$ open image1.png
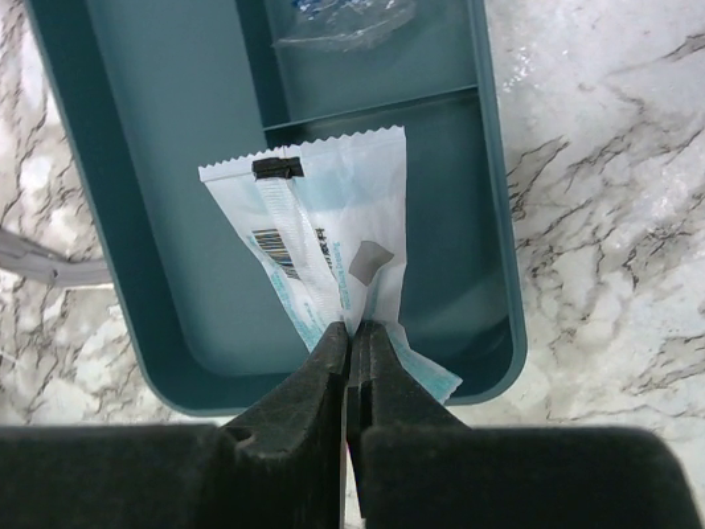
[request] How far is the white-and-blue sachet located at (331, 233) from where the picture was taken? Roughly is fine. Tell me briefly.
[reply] Roughly 5 in.
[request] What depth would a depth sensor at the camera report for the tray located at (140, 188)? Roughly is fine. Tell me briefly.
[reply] 9 in or so.
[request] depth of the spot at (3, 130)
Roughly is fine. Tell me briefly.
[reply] Approximately 9 in.
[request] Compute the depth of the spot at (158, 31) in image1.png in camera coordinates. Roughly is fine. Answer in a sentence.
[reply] I'd estimate 8 in.
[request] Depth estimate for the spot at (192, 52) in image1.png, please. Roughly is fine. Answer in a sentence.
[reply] I'd estimate 8 in.
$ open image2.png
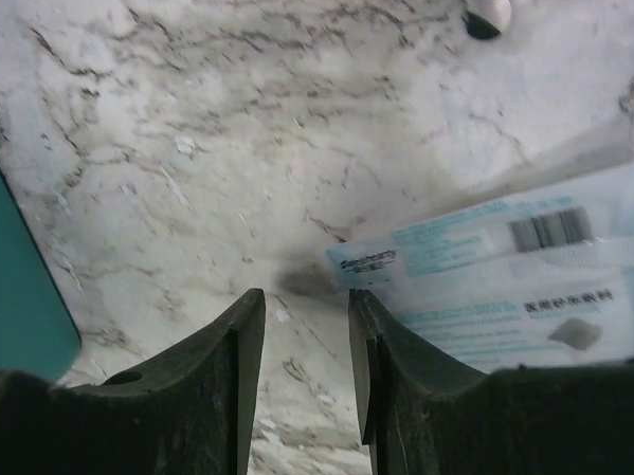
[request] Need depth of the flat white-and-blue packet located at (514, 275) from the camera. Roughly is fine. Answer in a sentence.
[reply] It's roughly 5 in from the lens.
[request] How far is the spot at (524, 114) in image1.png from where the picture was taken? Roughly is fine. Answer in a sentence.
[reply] The camera is 7 in from the spot at (524, 114) in image1.png.
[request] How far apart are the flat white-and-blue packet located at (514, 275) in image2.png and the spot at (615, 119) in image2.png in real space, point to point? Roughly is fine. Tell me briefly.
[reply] Looks like 2 in.
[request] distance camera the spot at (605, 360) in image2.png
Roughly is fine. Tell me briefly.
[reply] Roughly 5 in from the viewpoint.
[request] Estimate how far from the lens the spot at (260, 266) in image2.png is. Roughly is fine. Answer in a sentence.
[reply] It's 6 in away.
